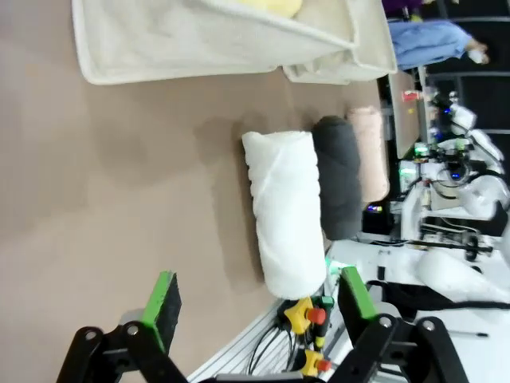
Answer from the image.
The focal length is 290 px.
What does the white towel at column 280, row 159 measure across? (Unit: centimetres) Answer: 8.1
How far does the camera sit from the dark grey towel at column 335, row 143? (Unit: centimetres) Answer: 44.0
